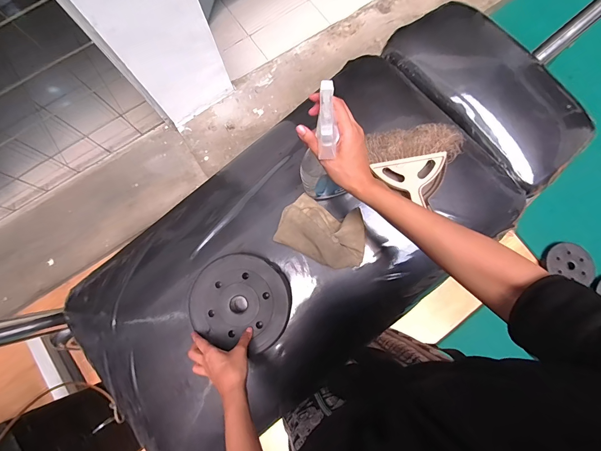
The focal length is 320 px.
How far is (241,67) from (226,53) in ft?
0.314

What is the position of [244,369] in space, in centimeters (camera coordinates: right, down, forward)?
(-8.0, 20.5, 45.6)

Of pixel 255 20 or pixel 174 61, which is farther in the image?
pixel 255 20

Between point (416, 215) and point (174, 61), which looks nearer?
point (416, 215)

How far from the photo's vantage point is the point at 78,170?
128.3cm

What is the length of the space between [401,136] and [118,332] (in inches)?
24.64

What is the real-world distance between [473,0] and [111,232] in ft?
5.872

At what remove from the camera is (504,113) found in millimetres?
669

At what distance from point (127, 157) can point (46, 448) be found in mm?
1005

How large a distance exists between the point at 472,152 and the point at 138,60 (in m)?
0.955

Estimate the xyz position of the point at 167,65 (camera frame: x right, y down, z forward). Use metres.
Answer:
(-0.429, -0.515, 1.035)

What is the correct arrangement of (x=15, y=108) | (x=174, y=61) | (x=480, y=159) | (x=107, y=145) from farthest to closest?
(x=15, y=108) > (x=107, y=145) > (x=174, y=61) > (x=480, y=159)

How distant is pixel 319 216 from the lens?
538 mm

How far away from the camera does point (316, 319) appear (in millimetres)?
581

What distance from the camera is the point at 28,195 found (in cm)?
126.4

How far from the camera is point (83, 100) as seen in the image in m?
1.814

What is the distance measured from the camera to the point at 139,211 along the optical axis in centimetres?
126.5

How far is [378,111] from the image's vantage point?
0.630 m

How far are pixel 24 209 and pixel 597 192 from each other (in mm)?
2273

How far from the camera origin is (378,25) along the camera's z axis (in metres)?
1.355

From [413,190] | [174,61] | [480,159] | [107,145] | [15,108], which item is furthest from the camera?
[15,108]

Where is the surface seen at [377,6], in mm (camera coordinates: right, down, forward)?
(333, -946, 1385)

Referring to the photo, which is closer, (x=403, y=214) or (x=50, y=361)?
(x=403, y=214)
